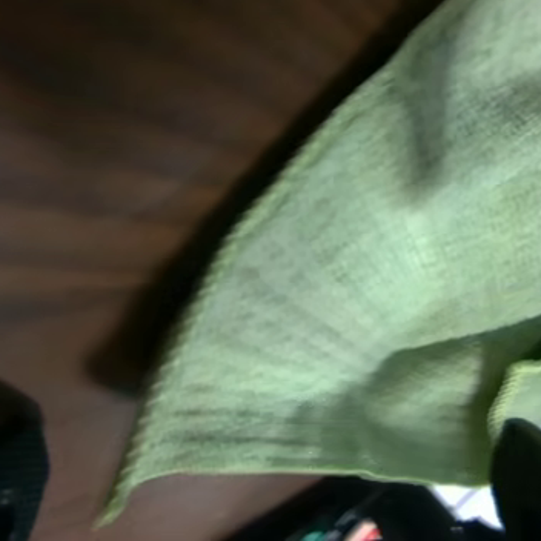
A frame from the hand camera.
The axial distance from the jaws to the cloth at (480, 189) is 58 mm.
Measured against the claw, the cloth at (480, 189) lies right.
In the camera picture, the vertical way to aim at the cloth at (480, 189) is up.
